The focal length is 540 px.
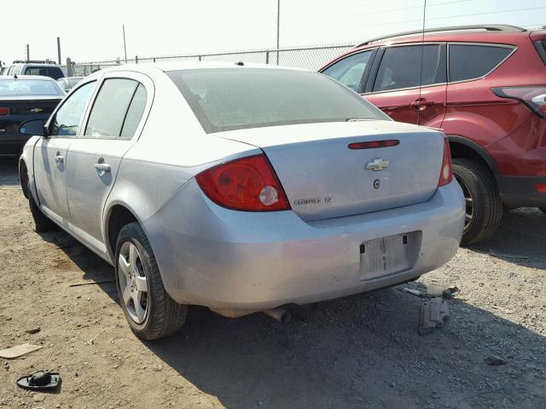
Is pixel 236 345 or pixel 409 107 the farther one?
pixel 409 107

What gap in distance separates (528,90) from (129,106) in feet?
10.1

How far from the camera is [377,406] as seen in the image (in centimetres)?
256

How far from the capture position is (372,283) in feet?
8.93

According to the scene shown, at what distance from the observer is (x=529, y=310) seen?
3.59 m

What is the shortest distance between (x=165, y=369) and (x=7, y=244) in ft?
9.69

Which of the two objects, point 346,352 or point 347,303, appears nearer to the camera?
point 346,352

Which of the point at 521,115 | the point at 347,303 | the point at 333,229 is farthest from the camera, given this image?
the point at 521,115

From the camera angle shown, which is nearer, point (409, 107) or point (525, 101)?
point (525, 101)

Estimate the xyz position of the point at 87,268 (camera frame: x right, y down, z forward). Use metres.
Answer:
(-1.54, 0.53, 4.48)

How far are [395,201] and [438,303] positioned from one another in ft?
3.43

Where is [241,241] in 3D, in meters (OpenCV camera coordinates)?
(-0.14, 0.16, 2.39)

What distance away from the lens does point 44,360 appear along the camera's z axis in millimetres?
3037

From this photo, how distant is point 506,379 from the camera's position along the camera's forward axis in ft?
9.11

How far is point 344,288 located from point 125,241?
1.32 meters

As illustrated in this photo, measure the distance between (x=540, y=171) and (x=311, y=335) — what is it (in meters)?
2.38

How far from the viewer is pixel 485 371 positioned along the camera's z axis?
2.86 m

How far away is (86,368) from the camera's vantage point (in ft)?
9.62

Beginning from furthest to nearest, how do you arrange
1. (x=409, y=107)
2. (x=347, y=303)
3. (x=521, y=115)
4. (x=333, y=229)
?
(x=409, y=107) → (x=521, y=115) → (x=347, y=303) → (x=333, y=229)

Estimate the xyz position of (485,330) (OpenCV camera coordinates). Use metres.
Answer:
(1.30, 0.77, 3.30)

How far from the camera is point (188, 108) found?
2.90 metres

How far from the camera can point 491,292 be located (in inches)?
153

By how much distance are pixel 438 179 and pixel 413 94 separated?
95.9 inches
